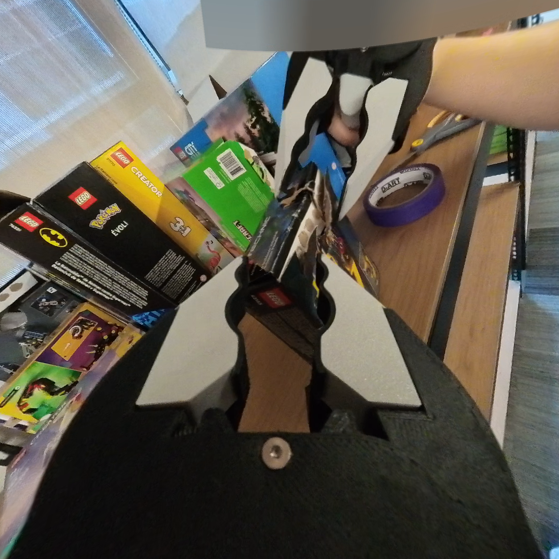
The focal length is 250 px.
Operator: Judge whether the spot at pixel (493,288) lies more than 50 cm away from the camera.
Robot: Yes.
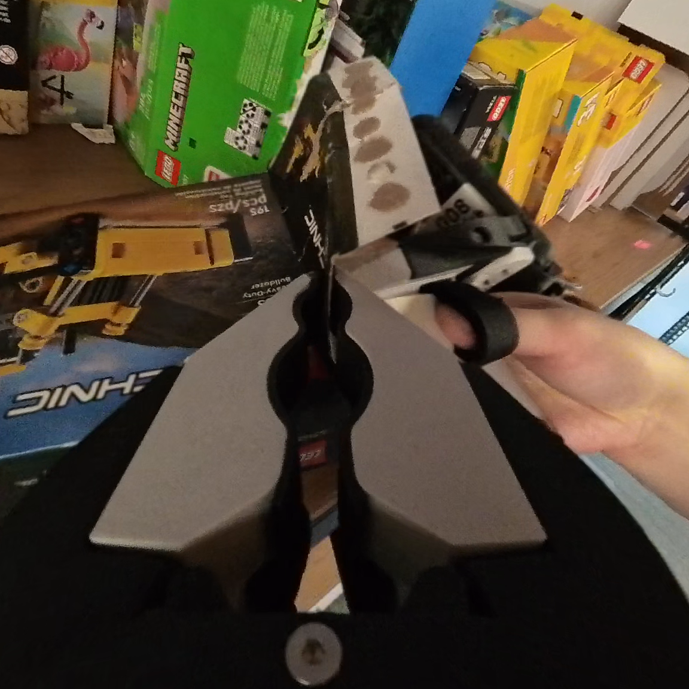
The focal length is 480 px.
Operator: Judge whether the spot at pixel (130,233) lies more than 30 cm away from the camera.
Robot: No.
